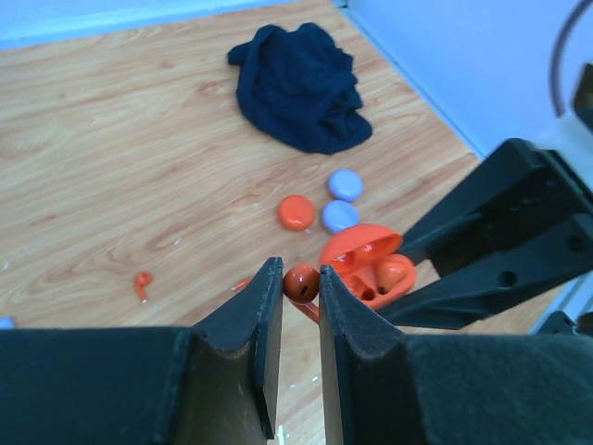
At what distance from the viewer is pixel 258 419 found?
2.86 inches

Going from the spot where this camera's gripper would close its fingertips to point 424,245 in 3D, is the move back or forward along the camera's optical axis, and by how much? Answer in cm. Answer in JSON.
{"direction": "forward", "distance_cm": 5.2}

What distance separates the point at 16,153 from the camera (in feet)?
1.352

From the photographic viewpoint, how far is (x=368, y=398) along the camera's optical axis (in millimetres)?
48

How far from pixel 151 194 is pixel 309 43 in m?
0.295

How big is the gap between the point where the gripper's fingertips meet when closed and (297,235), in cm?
31.9

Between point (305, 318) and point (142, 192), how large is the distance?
24.6 centimetres

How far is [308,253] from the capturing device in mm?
459

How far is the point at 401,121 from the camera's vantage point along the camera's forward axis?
63.4 centimetres

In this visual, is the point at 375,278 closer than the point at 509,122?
Yes

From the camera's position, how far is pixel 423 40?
73.0 centimetres

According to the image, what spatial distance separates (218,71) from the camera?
0.563m

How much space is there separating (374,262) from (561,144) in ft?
0.373

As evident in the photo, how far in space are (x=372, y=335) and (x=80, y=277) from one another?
0.384m

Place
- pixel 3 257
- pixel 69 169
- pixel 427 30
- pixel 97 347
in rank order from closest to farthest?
pixel 97 347 → pixel 3 257 → pixel 69 169 → pixel 427 30

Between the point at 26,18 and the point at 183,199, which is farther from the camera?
the point at 26,18

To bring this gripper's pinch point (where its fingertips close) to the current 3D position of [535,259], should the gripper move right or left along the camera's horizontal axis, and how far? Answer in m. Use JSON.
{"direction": "right", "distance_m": 0.112}

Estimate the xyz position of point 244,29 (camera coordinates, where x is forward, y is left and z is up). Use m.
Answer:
(0.630, 0.102, 0.344)

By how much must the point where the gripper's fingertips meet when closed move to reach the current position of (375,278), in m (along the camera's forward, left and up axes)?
(0.036, -0.038, -0.009)

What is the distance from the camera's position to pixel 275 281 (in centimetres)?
11.8

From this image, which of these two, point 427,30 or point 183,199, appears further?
point 427,30

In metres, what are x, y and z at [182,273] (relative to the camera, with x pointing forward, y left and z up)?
(0.402, 0.133, -0.054)

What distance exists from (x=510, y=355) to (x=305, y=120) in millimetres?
487

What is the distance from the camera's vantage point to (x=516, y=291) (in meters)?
0.187

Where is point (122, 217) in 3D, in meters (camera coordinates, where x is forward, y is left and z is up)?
(0.413, 0.206, 0.010)

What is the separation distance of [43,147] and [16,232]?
4.40 inches

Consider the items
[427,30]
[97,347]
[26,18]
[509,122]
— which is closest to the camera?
[97,347]
